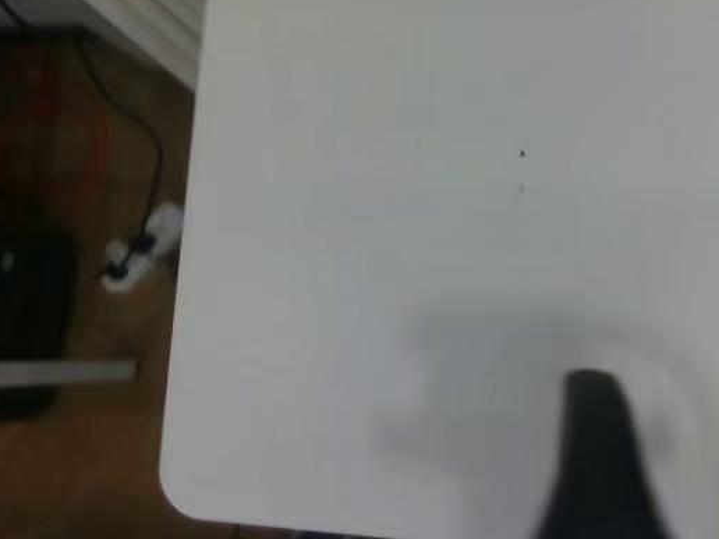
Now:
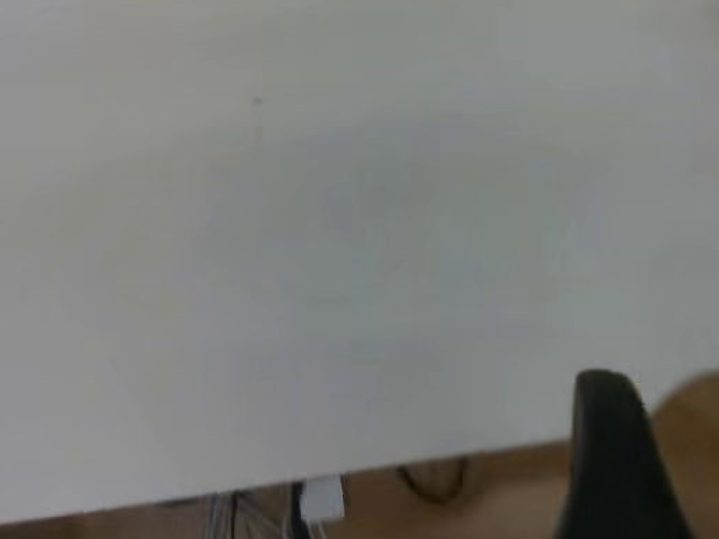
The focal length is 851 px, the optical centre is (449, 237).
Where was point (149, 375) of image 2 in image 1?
[391, 423]
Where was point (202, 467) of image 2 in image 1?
[428, 523]
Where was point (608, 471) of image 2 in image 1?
on the gripper
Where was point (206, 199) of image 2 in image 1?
[464, 260]
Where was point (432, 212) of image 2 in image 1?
[691, 321]
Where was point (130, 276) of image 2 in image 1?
[384, 323]
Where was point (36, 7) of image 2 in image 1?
[327, 28]
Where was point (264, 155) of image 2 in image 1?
[526, 224]
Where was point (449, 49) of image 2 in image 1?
out of view
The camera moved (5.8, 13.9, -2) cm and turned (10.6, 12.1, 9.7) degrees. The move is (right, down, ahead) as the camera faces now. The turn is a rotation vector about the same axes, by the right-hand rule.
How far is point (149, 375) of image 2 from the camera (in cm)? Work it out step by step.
In image 1: (391, 423)
Lens distortion: small
Without the rotation = (391, 423) rotated by (-10.6, -12.1, -9.7) degrees = (246, 631)
Parallax in y = 631 − 375 = 256 px
Pixels from centre = 631 − 237 = 394 px
Depth = (focal length × move down − pixels from centre × move ahead) / parallax = (851 × 13.9 − 394 × (-2)) / 256 = (11828.9 − (-788)) / 256 = 12616.9 / 256 = 49.3 cm
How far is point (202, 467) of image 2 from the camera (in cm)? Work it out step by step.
In image 1: (428, 523)
Lens distortion: small
Without the rotation = (428, 523) rotated by (-10.6, -12.1, -9.7) degrees = (304, 737)
Parallax in y = 737 − 467 = 270 px
Pixels from centre = 737 − 237 = 500 px
Depth = (focal length × move down − pixels from centre × move ahead) / parallax = (851 × 13.9 − 500 × (-2)) / 270 = (11828.9 − (-1000)) / 270 = 12828.9 / 270 = 47.5 cm
